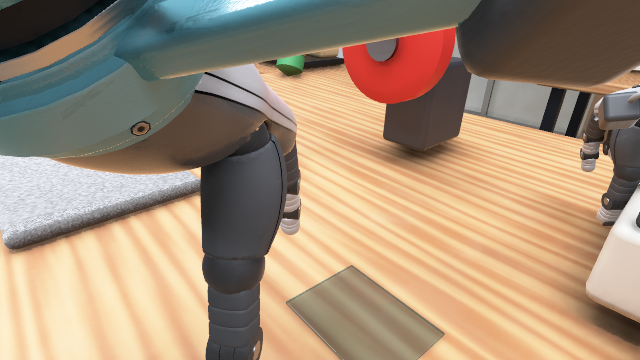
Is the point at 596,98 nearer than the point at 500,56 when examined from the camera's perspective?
No

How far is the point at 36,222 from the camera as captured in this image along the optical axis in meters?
0.354

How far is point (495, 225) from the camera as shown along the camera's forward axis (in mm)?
407

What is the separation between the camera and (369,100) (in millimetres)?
930

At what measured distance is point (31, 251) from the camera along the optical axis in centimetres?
34.2

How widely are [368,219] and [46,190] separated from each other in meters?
0.374

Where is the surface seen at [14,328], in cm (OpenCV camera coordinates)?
(-22.4, 10.9, 26.2)

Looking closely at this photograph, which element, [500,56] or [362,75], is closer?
[500,56]

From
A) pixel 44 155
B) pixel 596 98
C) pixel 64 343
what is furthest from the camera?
pixel 596 98

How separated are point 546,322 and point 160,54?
1.089 feet

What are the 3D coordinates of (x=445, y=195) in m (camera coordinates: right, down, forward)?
(0.165, 0.020, 0.469)

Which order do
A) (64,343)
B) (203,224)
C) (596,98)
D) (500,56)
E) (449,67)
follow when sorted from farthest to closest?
1. (596,98)
2. (449,67)
3. (64,343)
4. (203,224)
5. (500,56)

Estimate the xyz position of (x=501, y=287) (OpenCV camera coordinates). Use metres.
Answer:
(0.160, 0.095, 0.316)

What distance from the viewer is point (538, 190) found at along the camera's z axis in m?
0.490

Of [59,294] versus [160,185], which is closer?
[59,294]

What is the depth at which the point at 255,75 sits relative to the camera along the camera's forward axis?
0.110 meters

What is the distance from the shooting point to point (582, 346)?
10.33 inches

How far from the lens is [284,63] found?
1.160 metres

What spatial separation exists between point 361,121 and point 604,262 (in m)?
0.545

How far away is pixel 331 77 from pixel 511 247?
1.175 metres

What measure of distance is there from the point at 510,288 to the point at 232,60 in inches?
13.36

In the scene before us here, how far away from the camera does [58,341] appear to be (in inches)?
9.99
